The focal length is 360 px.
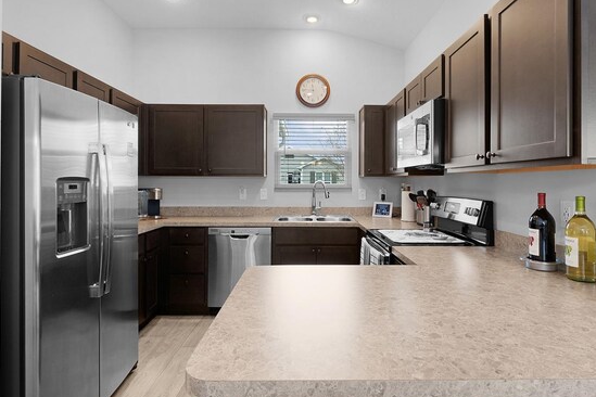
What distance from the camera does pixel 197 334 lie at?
3.04 metres

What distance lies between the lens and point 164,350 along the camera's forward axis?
9.03 feet

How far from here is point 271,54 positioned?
3.98 metres

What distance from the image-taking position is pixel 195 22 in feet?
12.5

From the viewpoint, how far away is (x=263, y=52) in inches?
157

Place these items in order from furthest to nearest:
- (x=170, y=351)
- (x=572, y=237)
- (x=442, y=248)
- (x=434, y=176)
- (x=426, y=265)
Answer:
(x=434, y=176) → (x=170, y=351) → (x=442, y=248) → (x=426, y=265) → (x=572, y=237)

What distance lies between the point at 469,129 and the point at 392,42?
8.21 feet

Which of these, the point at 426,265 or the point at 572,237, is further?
the point at 426,265

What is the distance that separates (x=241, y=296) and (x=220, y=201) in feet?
9.76

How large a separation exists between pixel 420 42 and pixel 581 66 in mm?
2662

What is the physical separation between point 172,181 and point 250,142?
40.3 inches

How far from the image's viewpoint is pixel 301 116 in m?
4.00

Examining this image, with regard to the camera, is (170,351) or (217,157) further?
(217,157)

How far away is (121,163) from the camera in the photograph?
2150 millimetres

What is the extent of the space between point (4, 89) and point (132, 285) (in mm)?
1336

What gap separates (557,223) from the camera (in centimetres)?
161

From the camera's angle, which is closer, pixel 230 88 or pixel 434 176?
pixel 434 176

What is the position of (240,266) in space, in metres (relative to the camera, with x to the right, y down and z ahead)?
(-0.53, 0.63, 3.42)

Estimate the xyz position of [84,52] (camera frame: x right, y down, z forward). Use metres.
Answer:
(-1.80, -1.23, 3.13)

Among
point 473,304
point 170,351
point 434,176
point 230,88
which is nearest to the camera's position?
point 473,304

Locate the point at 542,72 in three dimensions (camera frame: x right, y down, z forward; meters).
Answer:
(0.82, -0.43, 1.19)

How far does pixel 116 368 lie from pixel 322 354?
1.90 meters

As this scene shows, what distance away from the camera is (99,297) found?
1.94 meters
